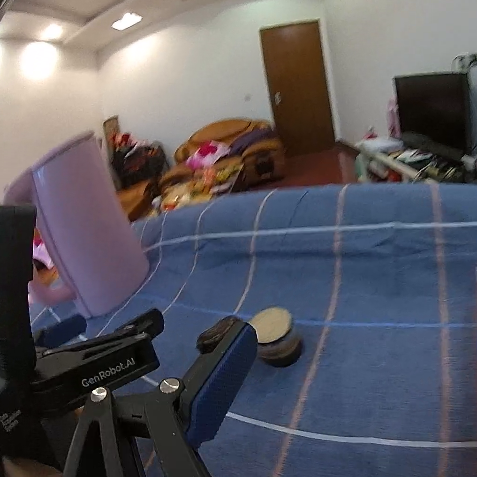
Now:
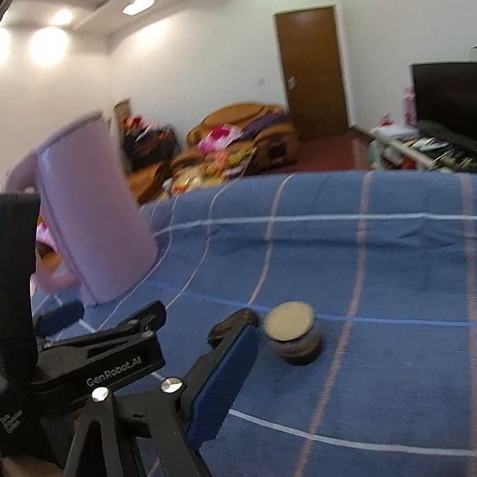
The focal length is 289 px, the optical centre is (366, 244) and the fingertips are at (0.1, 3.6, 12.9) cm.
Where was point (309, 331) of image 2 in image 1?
[287, 334]
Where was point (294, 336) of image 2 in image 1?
[273, 339]
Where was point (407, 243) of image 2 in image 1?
[380, 252]
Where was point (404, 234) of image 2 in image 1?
[377, 243]
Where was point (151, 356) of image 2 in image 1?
[145, 357]
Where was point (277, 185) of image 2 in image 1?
[260, 200]
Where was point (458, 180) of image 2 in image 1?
[429, 191]
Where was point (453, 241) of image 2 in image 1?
[424, 248]
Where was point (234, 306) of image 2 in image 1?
[220, 315]
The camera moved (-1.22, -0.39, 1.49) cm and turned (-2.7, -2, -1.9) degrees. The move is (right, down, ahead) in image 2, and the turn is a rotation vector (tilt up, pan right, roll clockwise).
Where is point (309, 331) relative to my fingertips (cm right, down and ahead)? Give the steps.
In image 1: (287, 334)
Lens distortion: too large to triangulate
Depth: about 16.9 cm
Right of the camera: about -3.5 cm
Down from the camera: about 5.4 cm
From the fingertips = (right, down, depth) - fingertips = (-3.5, 5.4, 16.9) - (0.1, 3.6, 12.9) = (-3.6, 1.8, 4.0) cm
Would the fingertips close on that exact spot? no
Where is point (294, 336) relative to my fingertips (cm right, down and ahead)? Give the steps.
In image 1: (273, 339)
Lens distortion: too large to triangulate
Depth: about 16.3 cm
Right of the camera: about -4.3 cm
Down from the camera: about 5.6 cm
From the fingertips = (right, down, depth) - fingertips = (-4.3, 5.6, 16.3) - (0.1, 3.6, 12.9) = (-4.4, 2.0, 3.4) cm
Would the fingertips close on that exact spot? no
